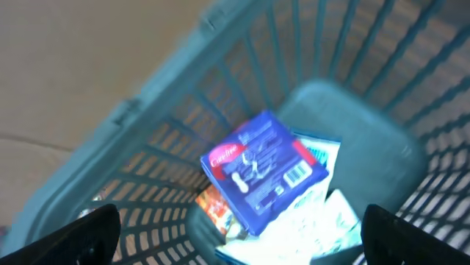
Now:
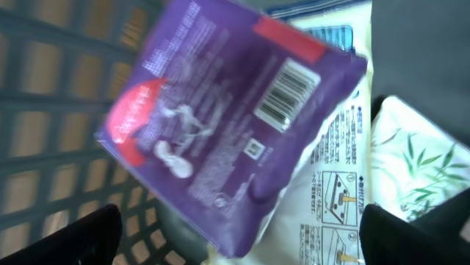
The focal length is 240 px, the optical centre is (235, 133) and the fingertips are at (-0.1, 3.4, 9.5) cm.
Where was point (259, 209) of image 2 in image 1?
[271, 217]
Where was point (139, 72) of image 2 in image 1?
[233, 138]
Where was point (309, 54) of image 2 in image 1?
[310, 161]
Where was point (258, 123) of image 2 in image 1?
[283, 180]
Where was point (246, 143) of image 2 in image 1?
[276, 186]
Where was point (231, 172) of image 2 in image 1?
[266, 196]
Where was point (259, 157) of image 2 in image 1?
[280, 194]
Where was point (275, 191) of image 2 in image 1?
[280, 211]
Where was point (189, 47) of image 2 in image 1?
[262, 138]
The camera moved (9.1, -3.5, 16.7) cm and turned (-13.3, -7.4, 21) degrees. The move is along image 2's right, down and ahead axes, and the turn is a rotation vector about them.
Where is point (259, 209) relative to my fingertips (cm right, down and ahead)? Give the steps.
Same point in image 1: (271, 217)
Lens distortion: small
Without the rotation = (271, 217) rotated by (13.3, 7.4, -21) degrees = (318, 138)
Disparity in y = 138 - 209 = -71 px
Pixels from centre = 138 - 133 = 5 px
Depth = (focal length * move down - pixels from centre * move ahead) / disparity = (240 * (-3.5) - 5 * 16.7) / (-71) = (-840 - 83.5) / (-71) = -923.5 / (-71) = 13.0 cm
Right of the camera = (x - centre x) * depth / focal length = (259 - 235) * 13.0 / 240 = 1.3 cm
Down from the camera = (y - centre y) * depth / focal length = (209 - 133) * 13.0 / 240 = 4.1 cm
Offset = (right, down, depth) - fingertips = (1.3, 4.1, 13.0) - (-0.1, 3.4, 9.5) = (1.4, 0.7, 3.5) cm
Is that point where the fingertips would close? no
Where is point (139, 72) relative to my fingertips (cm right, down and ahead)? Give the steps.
Same point in image 1: (233, 138)
Lens distortion: small
Without the rotation = (233, 138) rotated by (13.3, 7.4, -21) degrees = (256, 77)
Disparity in x = 256 - 139 = 117 px
Pixels from centre = 256 - 235 = 21 px
Depth = (focal length * move right - pixels from centre * move ahead) / disparity = (240 * 9.1 - 21 * 16.7) / 117 = (2184 - 350.7) / 117 = 1833.3 / 117 = 15.7 cm
Right of the camera = (x - centre x) * depth / focal length = (139 - 235) * 15.7 / 240 = -6.3 cm
Down from the camera = (y - centre y) * depth / focal length = (72 - 133) * 15.7 / 240 = -4.0 cm
Offset = (right, down, depth) - fingertips = (-6.3, -4.0, 15.7) - (-0.1, 3.4, 9.5) = (-6.2, -7.4, 6.2) cm
Is that point where the fingertips would close? no
